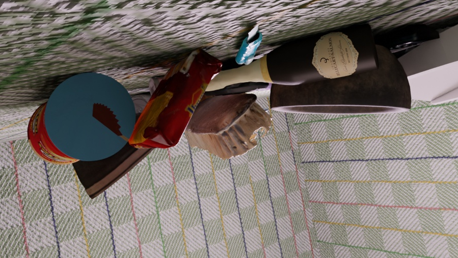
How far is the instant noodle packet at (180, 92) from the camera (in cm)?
45.5
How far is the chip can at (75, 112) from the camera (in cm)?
51.9
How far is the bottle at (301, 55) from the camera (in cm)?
47.9
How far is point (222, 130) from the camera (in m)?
0.647
